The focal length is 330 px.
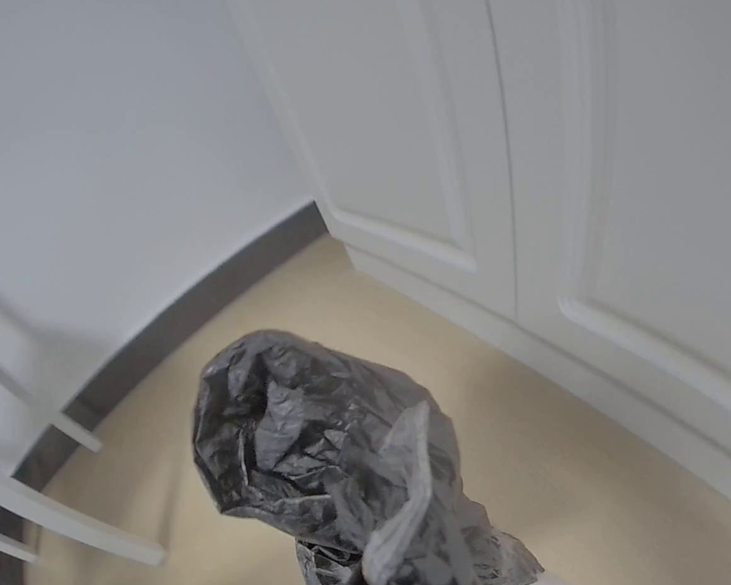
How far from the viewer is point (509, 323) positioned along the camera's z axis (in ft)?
1.16

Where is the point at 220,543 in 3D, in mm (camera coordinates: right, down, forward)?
(-202, 309, 327)

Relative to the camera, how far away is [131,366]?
647mm

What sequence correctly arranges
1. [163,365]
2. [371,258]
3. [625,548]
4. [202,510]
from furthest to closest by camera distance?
[163,365] > [371,258] > [202,510] > [625,548]

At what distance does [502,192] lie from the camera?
0.25 metres

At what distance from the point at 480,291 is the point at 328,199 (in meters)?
0.30

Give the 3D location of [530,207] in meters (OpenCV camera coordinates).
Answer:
(0.123, -0.069, 0.233)

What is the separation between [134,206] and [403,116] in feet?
1.84

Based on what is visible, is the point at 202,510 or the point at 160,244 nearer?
the point at 202,510

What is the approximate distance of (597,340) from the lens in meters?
0.24

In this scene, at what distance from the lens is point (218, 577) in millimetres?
291

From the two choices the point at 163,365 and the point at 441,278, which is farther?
the point at 163,365

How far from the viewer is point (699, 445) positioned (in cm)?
18.2

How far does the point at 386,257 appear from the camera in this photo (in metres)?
0.49

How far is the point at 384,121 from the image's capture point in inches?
12.45

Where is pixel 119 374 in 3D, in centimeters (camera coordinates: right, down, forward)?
(-55.9, 15.5, 63.4)

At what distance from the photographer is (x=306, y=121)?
0.44 metres

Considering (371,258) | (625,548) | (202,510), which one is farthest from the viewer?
(371,258)

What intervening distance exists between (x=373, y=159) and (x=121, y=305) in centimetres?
59.6

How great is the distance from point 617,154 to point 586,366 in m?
0.21

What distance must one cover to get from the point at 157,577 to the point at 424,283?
58.2 cm

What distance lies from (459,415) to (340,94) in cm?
38.9

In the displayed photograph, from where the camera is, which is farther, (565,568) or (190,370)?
(190,370)
